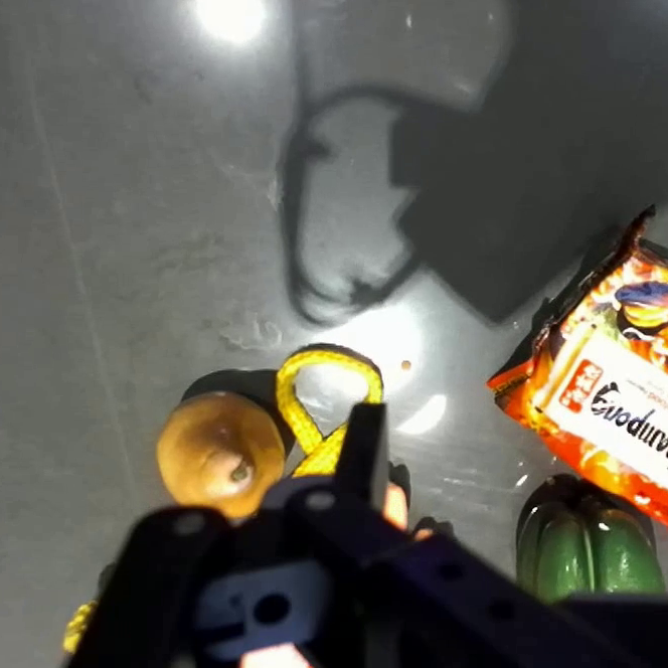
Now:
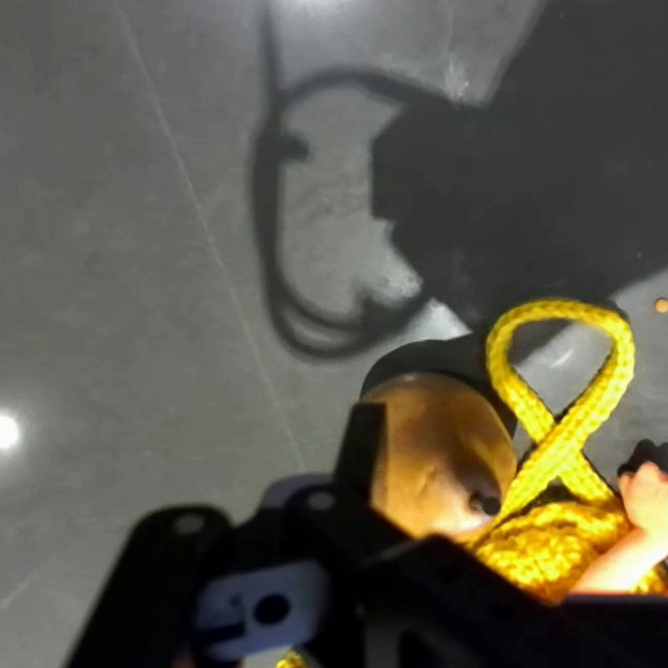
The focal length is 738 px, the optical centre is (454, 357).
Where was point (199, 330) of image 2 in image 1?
[57, 340]
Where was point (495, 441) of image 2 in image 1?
[267, 445]
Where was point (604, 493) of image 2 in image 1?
hidden
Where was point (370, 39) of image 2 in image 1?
[219, 153]
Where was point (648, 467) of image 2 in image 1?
hidden
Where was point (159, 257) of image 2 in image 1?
[34, 281]
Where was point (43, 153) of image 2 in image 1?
out of view
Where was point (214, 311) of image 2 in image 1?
[72, 327]
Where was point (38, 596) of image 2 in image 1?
out of view
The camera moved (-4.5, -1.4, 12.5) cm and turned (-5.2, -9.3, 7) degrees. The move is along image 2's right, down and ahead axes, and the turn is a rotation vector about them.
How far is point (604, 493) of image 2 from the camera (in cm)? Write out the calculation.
In image 1: hidden, so can't triangulate
Estimated depth: about 31.4 cm
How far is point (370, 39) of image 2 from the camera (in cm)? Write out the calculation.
In image 1: (219, 153)
Lens distortion: small
Without the rotation = (219, 153) rotated by (5.2, 9.3, -7) degrees = (314, 112)
Parallax in y = 112 - 39 = 73 px
Pixels from centre = 112 - 357 = -245 px
Depth = (focal length * move down - pixels from centre * move ahead) / parallax = (738 * (-1.4) - (-245) * 12.5) / 73 = (-1033.2 - (-3062.5)) / 73 = 2029.3 / 73 = 27.8 cm
